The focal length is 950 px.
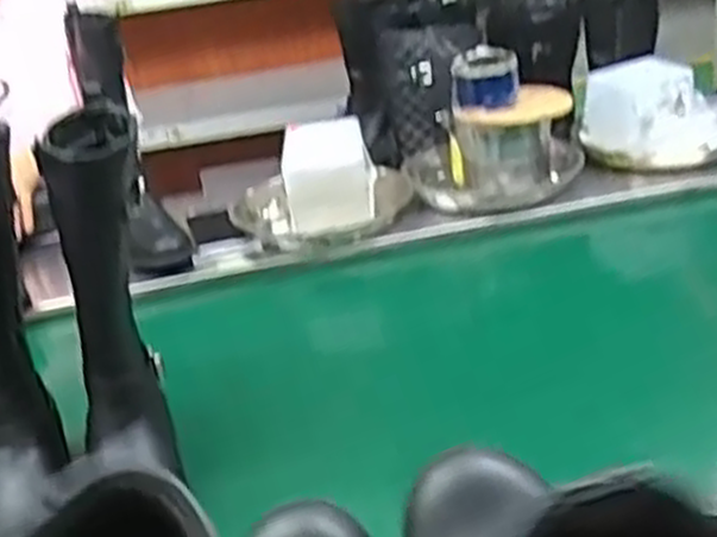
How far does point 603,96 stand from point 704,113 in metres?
0.145

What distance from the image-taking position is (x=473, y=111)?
4.204 feet

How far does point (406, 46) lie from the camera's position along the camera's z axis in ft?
4.786

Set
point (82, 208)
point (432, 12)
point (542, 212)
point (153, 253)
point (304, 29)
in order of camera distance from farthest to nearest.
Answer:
point (304, 29)
point (432, 12)
point (542, 212)
point (153, 253)
point (82, 208)

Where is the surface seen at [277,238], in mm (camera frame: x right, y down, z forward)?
(-106, -40, 1241)

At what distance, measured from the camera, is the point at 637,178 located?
54.12 inches

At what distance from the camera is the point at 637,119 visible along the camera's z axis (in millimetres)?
1340

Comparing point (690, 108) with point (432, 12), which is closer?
point (690, 108)

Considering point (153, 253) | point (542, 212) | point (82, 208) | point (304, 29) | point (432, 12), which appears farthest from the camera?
point (304, 29)

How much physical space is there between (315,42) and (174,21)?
1.394 feet

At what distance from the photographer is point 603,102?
1.378m

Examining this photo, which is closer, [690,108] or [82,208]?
[82,208]

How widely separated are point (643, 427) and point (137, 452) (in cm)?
87.3

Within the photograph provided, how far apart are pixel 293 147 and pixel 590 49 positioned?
0.886 metres

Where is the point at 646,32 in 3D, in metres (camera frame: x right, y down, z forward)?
(0.553, -0.454, 1.839)

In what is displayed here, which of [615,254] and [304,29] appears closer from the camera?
[615,254]

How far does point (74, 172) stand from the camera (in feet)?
2.274

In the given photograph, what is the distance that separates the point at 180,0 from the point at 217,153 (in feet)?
2.062

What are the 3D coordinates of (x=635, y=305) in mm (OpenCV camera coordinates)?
(396, 54, 1367)

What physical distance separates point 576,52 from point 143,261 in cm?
103.3

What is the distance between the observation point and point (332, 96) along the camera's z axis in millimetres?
2874

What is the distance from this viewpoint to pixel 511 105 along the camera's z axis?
128.0 centimetres

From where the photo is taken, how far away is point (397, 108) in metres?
1.467
